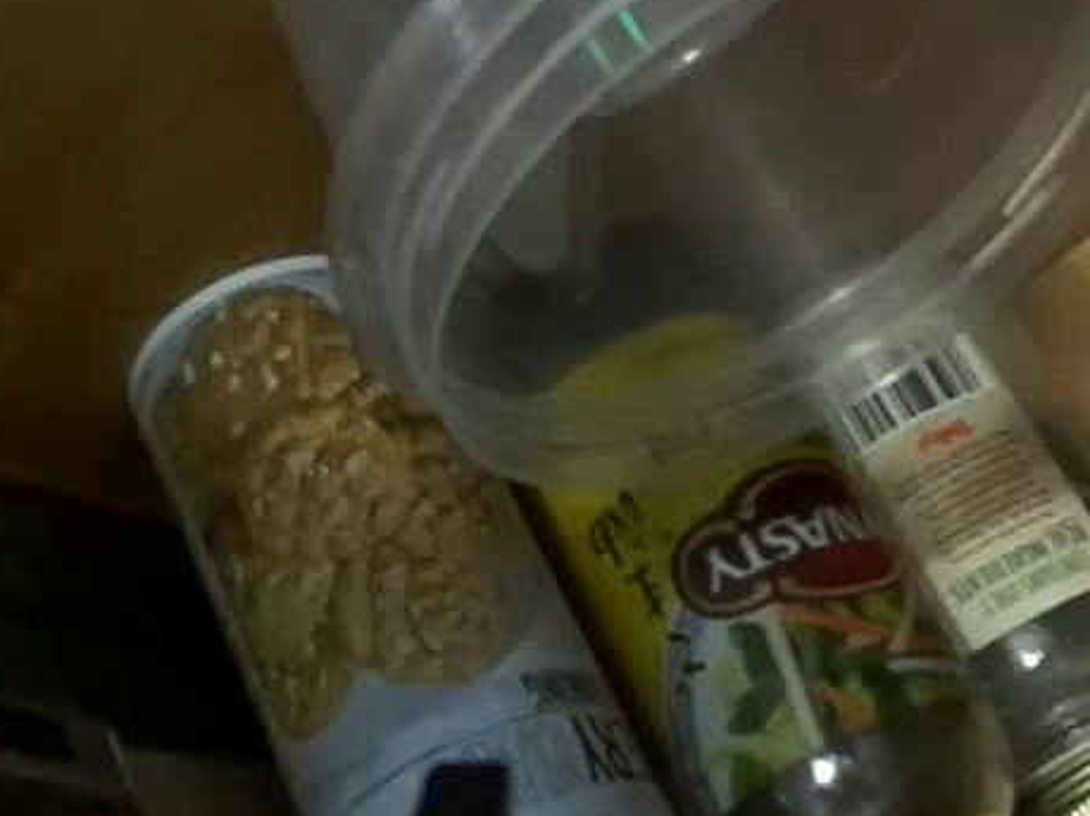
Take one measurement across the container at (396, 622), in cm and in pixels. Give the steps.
Actual size ≈ 5.4 cm
Edge pixels: (290, 789), (582, 643)
Size in the image = √((582 − 290)² + (789 − 643)²) = 326 px
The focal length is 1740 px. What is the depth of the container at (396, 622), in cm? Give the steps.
Depth = focal length × actual size ÷ size in the image = 1740 × 5.4 ÷ 326 = 28.8 cm
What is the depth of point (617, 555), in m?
0.325
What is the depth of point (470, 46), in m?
0.202
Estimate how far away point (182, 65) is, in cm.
26.5
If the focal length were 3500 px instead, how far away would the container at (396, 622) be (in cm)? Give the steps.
Depth = focal length × actual size ÷ size in the image = 3500 × 5.4 ÷ 326 = 58.0 cm
